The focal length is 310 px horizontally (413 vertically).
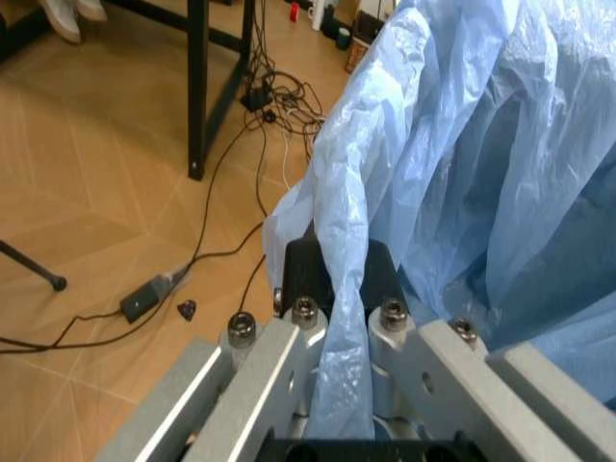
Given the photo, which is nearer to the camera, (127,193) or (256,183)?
(127,193)

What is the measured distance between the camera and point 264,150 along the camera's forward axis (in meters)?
1.44

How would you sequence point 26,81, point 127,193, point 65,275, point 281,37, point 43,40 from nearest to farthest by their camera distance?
point 65,275
point 127,193
point 26,81
point 43,40
point 281,37

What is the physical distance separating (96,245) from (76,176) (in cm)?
26.2

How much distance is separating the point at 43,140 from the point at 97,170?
225 mm

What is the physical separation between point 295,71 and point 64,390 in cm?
163.2

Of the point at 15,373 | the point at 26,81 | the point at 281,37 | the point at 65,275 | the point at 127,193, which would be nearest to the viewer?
the point at 15,373

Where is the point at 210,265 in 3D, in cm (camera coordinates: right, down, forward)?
(-33.1, 8.0, 105.3)

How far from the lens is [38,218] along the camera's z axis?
3.207 feet

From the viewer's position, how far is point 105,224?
103.0 centimetres

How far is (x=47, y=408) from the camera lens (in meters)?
0.74

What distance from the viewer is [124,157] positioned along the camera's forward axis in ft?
3.94

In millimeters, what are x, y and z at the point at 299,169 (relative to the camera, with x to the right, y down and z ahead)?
(-38, -216, 1416)

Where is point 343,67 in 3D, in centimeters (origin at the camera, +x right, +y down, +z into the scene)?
(23.7, -84.3, 211.4)

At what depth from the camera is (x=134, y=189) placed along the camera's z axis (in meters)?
1.14

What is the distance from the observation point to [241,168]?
1.33 metres

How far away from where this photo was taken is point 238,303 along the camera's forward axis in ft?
3.29

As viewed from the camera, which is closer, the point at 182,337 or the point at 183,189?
the point at 182,337

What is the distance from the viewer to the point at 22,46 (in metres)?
1.33

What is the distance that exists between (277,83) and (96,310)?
127.6 centimetres

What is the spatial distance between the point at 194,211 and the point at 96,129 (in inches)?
19.80

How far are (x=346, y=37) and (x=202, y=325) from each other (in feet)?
6.12
